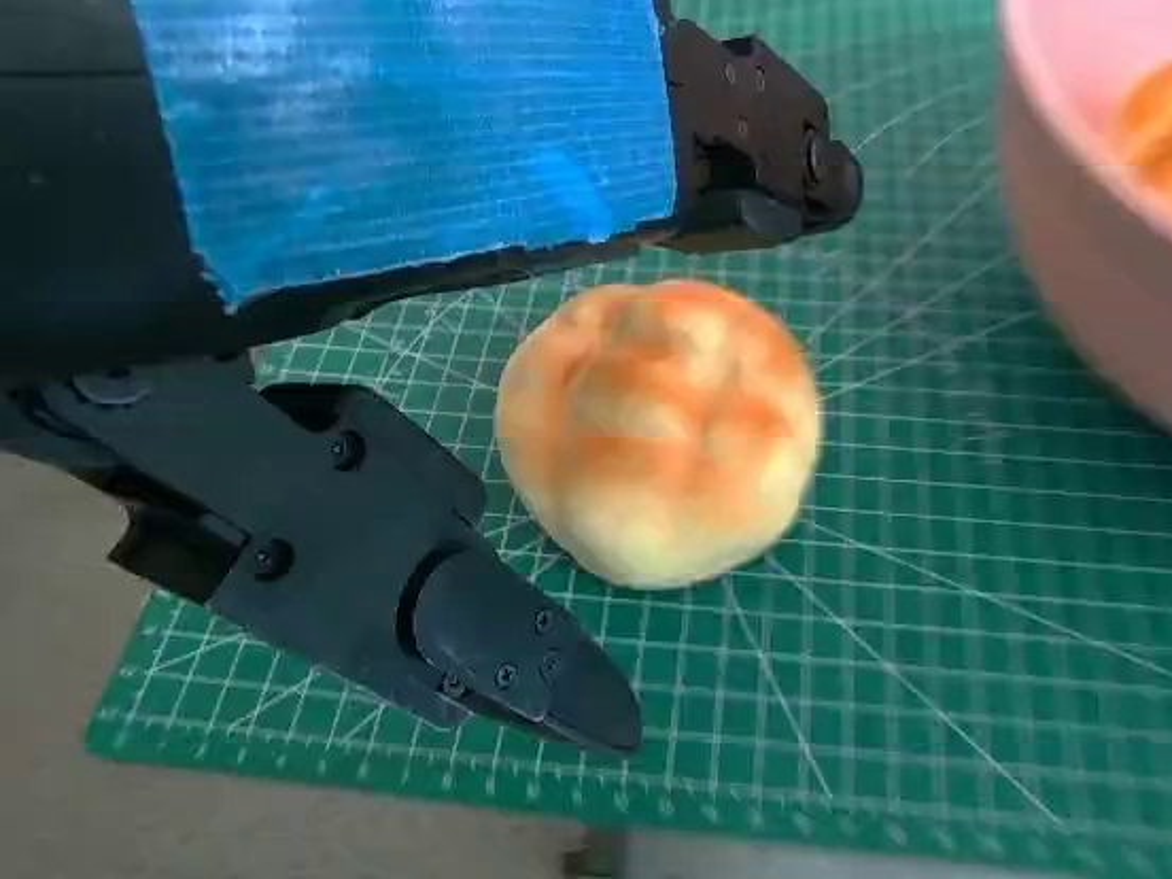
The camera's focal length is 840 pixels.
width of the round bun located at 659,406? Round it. 8 cm
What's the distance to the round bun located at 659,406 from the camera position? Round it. 18 cm
